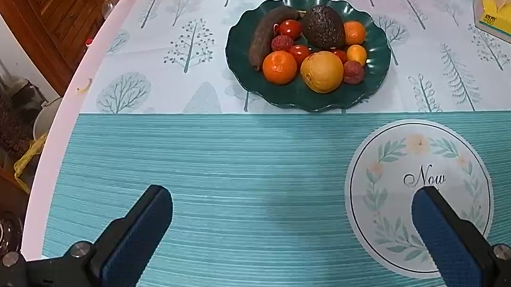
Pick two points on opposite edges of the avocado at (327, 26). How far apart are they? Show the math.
True span ≈ 5.9 cm
Opposite edges: (302, 30), (343, 24)
Span in pixels = √((343 − 302)² + (30 − 24)²) = 41 px
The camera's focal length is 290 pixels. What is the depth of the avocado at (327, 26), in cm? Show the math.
Depth = focal length × true span ÷ span in pixels = 290 × 5.9 ÷ 41 = 41.7 cm
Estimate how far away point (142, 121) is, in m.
0.364
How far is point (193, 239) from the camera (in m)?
0.279
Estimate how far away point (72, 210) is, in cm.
28.5
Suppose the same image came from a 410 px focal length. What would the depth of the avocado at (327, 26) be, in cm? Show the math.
Depth = focal length × true span ÷ span in pixels = 410 × 5.9 ÷ 41 = 59.0 cm
